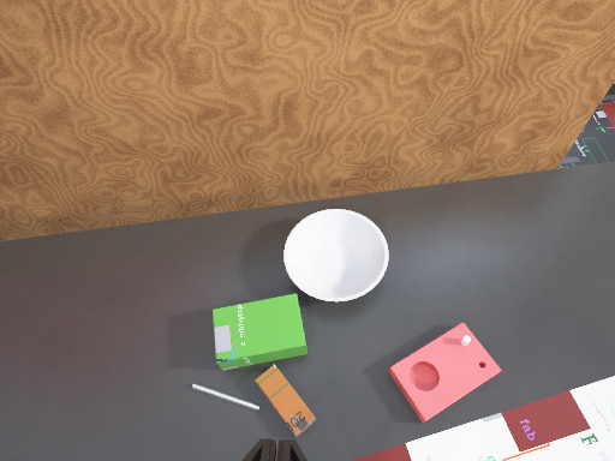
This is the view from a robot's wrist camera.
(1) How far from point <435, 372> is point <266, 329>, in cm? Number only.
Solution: 13
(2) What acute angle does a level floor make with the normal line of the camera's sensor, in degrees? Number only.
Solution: 59
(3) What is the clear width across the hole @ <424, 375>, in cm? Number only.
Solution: 2
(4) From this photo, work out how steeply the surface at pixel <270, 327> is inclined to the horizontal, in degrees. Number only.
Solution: 0
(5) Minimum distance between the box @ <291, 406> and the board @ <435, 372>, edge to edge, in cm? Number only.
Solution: 7
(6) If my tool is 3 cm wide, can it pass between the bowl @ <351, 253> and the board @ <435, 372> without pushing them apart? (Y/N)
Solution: Y.
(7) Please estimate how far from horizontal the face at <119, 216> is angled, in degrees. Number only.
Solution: 90
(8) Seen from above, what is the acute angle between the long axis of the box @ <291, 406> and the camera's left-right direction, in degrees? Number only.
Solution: 51
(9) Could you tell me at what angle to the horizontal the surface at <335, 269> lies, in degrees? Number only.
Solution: 0
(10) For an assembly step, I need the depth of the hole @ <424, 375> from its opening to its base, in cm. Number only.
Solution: 1
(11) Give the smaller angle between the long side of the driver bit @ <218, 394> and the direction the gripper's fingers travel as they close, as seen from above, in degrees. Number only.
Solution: 18
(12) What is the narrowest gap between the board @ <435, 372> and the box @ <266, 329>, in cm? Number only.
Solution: 6
